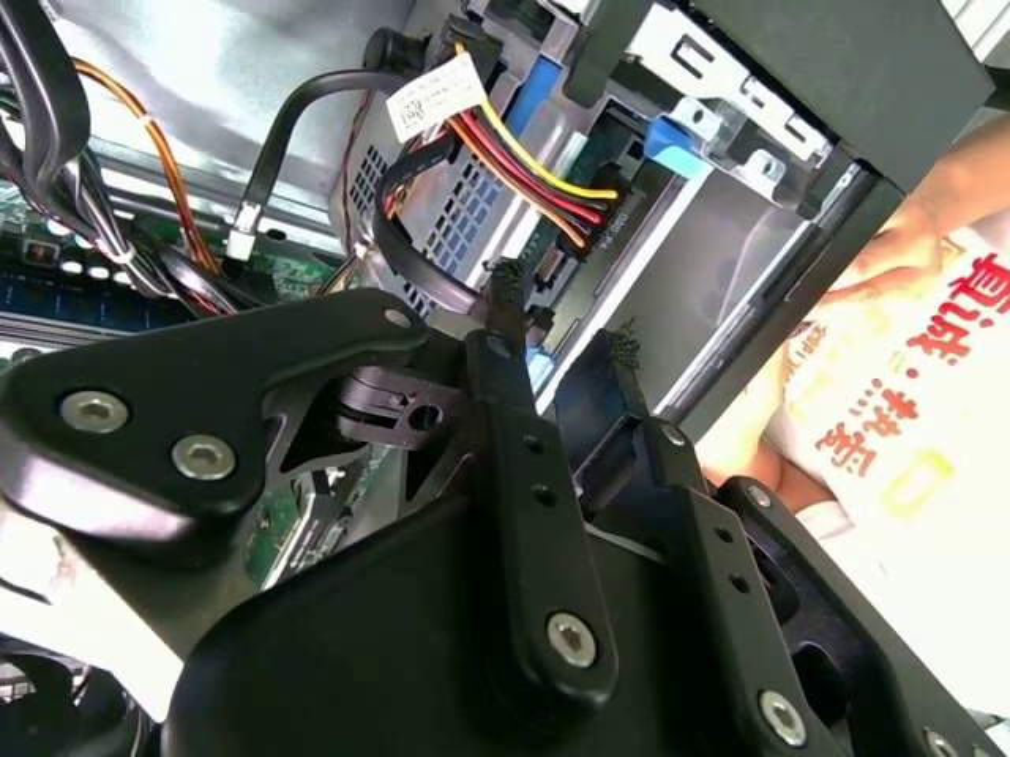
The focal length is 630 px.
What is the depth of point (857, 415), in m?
0.584
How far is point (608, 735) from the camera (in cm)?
6.3
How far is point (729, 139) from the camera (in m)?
0.172
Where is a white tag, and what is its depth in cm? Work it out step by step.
Location: (447, 90)
Opposite edges: (392, 118), (477, 74)
Span in pixels = √((477 - 392)² + (118 - 74)²) = 96 px
Real span ≈ 2.4 cm
Depth = focal length × real span / span in pixels = 630 × 2.4 / 96 = 15.8 cm
